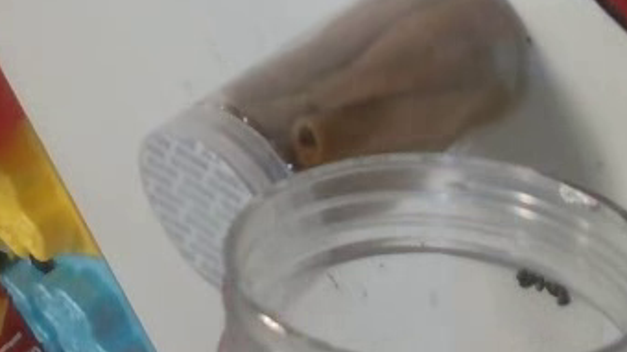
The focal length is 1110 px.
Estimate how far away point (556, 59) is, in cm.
35.6
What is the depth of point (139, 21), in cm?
53.9
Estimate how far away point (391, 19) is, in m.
0.352
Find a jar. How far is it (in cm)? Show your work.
Position in the image: (417, 67)
Endpoints: (162, 226), (510, 9)
Apparent size = sqrt((510 - 162)^2 + (226 - 9)^2) = 410 px
Physical size: about 13.0 cm
Distance = focal length * physical size / apparent size = 1110 * 13.0 / 410 = 35.2 cm
